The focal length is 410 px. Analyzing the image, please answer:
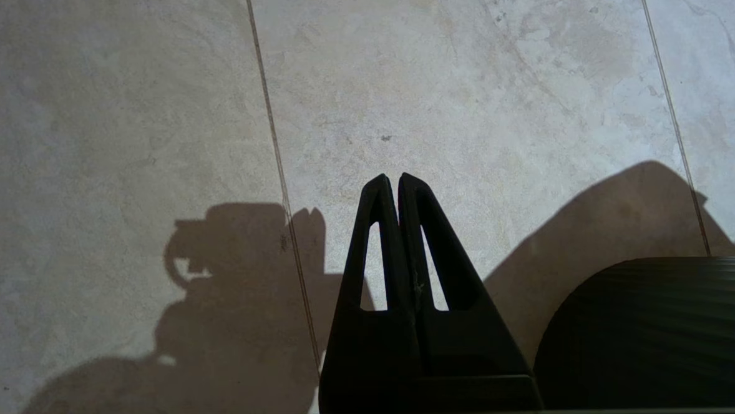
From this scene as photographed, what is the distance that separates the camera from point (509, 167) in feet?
0.95

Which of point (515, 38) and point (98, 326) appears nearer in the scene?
point (98, 326)

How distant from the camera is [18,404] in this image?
0.24 metres

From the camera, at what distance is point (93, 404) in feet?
0.79

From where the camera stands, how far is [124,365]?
24.6cm

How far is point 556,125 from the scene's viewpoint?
0.975 ft

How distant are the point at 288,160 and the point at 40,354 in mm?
191

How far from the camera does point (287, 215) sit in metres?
0.27

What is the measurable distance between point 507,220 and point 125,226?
0.832 ft

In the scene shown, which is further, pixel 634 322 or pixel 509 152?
pixel 509 152

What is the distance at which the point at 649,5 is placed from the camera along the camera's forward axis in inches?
12.43

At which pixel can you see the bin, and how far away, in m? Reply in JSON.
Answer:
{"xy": [646, 333], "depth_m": 0.213}

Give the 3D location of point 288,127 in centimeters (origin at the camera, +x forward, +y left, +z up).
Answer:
(27.2, 5.3, 5.4)

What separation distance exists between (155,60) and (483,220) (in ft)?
0.81

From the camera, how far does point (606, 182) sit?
29.9cm

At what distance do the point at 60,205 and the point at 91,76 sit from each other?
8.5 centimetres

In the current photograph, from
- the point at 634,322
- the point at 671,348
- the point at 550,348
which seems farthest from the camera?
the point at 550,348

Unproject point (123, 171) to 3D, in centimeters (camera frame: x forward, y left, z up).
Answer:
(25.5, 15.6, 2.3)
